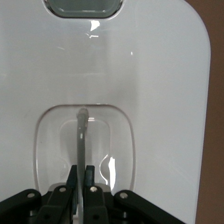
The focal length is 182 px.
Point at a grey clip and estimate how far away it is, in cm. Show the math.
Position in the image: (82, 7)
Edges: (48, 9), (119, 9)
Span in the image = 119 − 48 = 71 px
Actual span ≈ 5.9 cm
Depth = focal length × actual span / span in the image = 182 × 5.9 / 71 = 15.1 cm
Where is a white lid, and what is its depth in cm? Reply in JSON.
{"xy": [13, 93], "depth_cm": 16.5}
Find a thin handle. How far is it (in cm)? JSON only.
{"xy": [81, 135], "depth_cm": 15.7}
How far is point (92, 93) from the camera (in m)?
0.16
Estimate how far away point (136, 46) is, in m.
0.15
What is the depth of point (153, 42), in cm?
15.4
